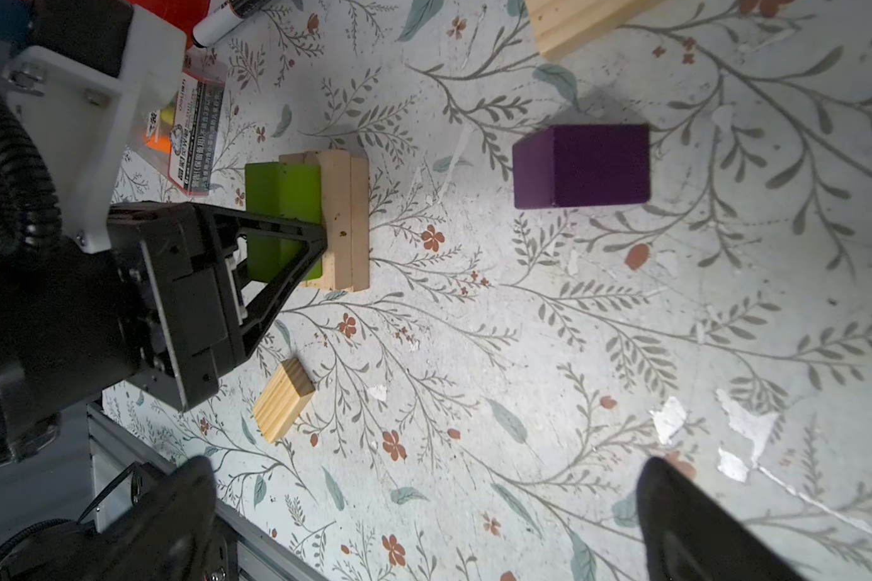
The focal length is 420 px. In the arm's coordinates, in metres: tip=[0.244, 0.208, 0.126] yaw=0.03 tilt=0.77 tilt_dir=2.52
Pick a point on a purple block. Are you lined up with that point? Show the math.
Purple block: at (580, 167)
Where the gripper would land if lowered vertically: (583, 352)
Gap right in the image: about 0.005 m
Gap up in the image: about 0.074 m
Image right, in the arm's axes = (cos(yaw), sin(yaw)) = (cos(0.03), sin(0.03)) = (1.000, 0.030)
Image up, in the arm's axes = (-sin(yaw), cos(yaw)) = (-0.030, 1.000)
Move = gap right * image right + gap up * image up = 0.005 * (1.000, 0.030) + 0.074 * (-0.030, 1.000) = (0.003, 0.074) m
Target = tip + move = (0.244, 0.208) + (0.003, 0.074) = (0.247, 0.282) m
Length of the move = sqrt(0.003^2 + 0.074^2) = 0.074 m
Lined up (within 0.02 m)? 0.074 >= 0.02, so no
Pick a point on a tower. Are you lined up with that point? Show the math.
Tower: at (349, 197)
Where the gripper would land if lowered vertically: (583, 352)
Gap right in the image: about -0.128 m
Gap up in the image: about 0.068 m
Image right, in the arm's axes = (cos(yaw), sin(yaw)) = (cos(0.03), sin(0.03)) = (1.000, 0.030)
Image up, in the arm's axes = (-sin(yaw), cos(yaw)) = (-0.030, 1.000)
Move = gap right * image right + gap up * image up = -0.128 * (1.000, 0.030) + 0.068 * (-0.030, 1.000) = (-0.130, 0.064) m
Target = tip + move = (0.244, 0.208) + (-0.130, 0.064) = (0.114, 0.272) m
Length of the move = sqrt((-0.130)^2 + 0.064^2) = 0.145 m
Lined up (within 0.02 m)? 0.145 >= 0.02, so no
